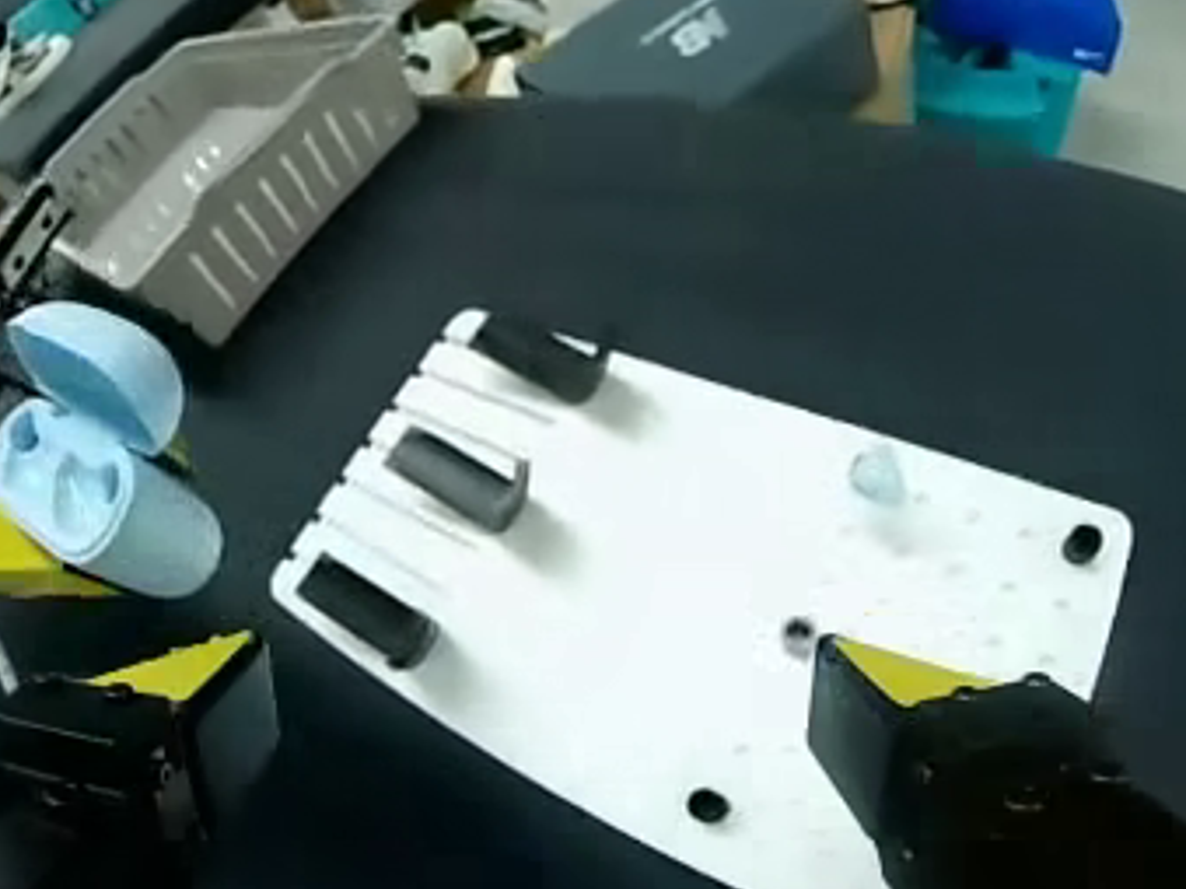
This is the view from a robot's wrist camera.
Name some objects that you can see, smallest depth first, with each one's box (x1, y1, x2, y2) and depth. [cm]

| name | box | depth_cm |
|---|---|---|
| gray plastic basket | [49, 18, 416, 343] | 57.6 |
| blue plastic bin | [913, 28, 1081, 158] | 90.9 |

